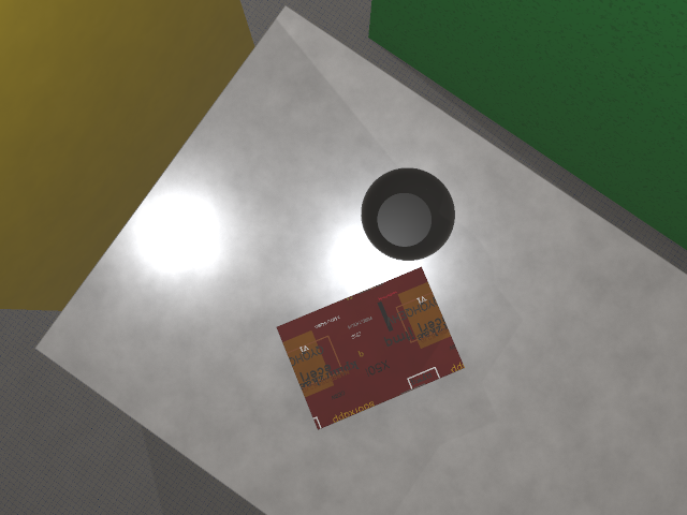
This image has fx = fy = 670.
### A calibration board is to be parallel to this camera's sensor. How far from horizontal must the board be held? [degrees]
5

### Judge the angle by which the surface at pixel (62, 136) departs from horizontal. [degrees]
90

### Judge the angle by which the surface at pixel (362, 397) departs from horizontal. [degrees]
0

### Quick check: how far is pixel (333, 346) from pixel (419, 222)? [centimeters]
25

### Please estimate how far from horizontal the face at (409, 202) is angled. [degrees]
0

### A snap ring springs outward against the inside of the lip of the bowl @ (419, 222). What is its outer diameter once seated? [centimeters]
15

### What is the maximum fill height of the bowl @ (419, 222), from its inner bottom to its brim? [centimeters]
6

